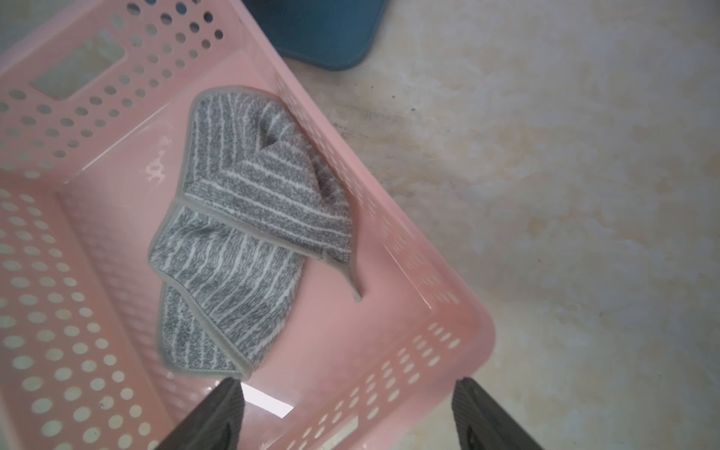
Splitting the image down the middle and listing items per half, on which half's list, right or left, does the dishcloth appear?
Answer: left
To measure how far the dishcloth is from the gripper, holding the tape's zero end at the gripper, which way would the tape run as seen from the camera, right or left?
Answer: left
